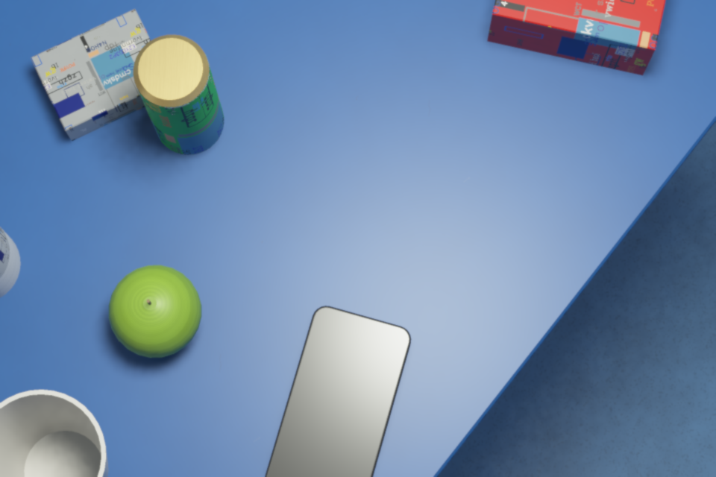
1. Camera distance of the spot at pixel <347, 21>?
4.5 ft
2. How far is the box @ <94, 74> from me, looking through this camera?
4.4 ft
3. What depth would a depth sensor at the camera report for the can @ <179, 94>?
4.0 ft
